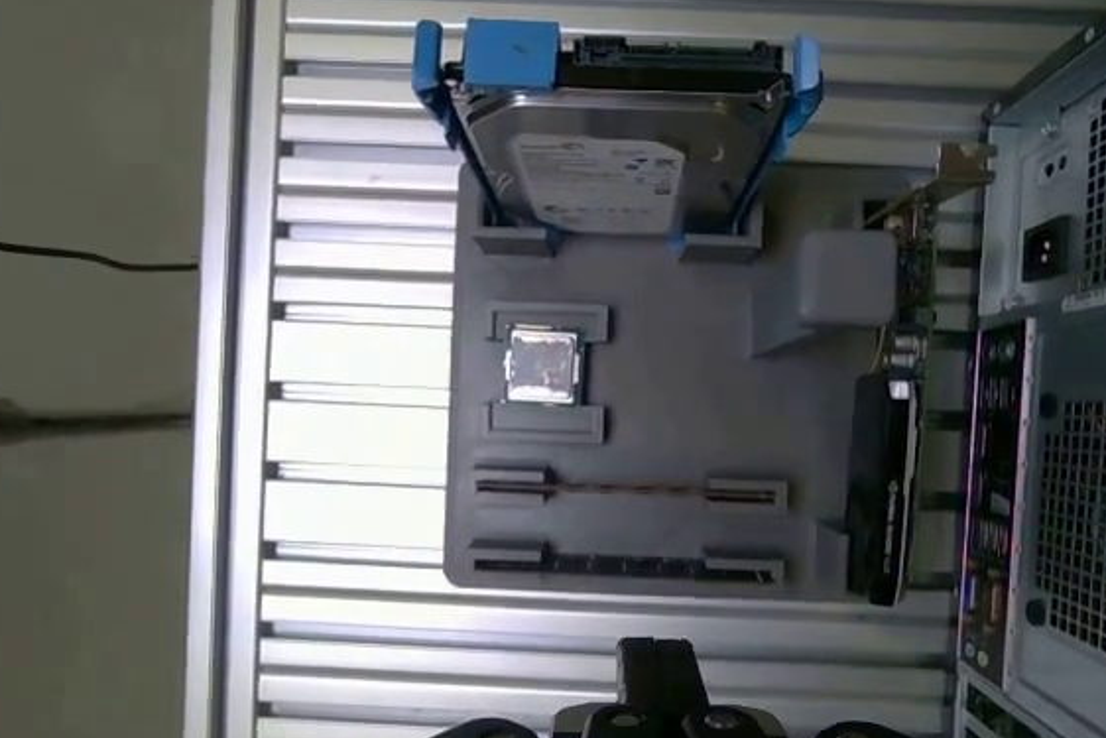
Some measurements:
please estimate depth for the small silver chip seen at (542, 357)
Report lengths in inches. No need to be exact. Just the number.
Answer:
14
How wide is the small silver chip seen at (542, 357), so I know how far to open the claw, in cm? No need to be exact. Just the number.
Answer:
4
